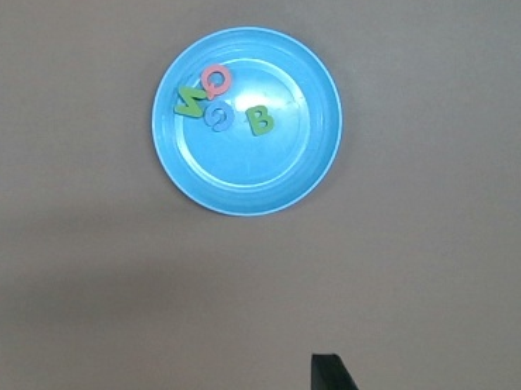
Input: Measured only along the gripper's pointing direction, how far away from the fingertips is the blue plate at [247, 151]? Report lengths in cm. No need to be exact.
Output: Approximately 43 cm.
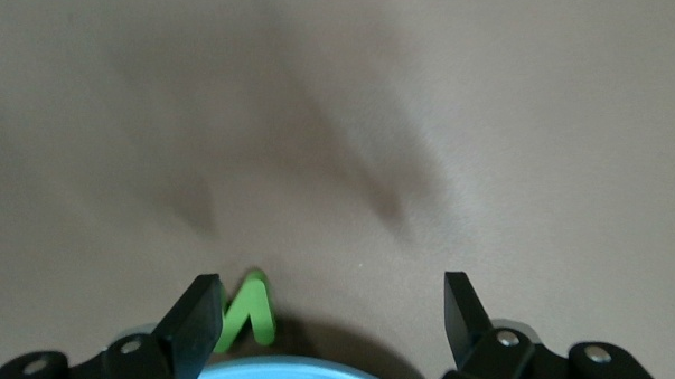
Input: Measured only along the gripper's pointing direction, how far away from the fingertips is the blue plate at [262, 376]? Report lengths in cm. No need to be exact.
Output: Approximately 1 cm.
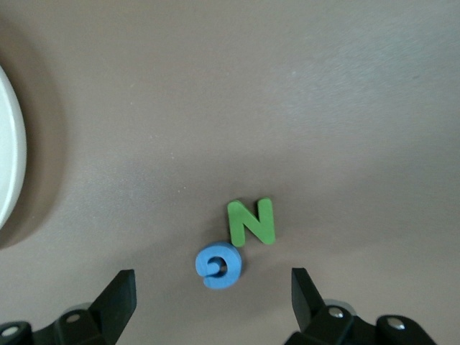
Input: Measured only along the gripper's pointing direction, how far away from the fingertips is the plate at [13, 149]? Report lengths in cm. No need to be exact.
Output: Approximately 3 cm.
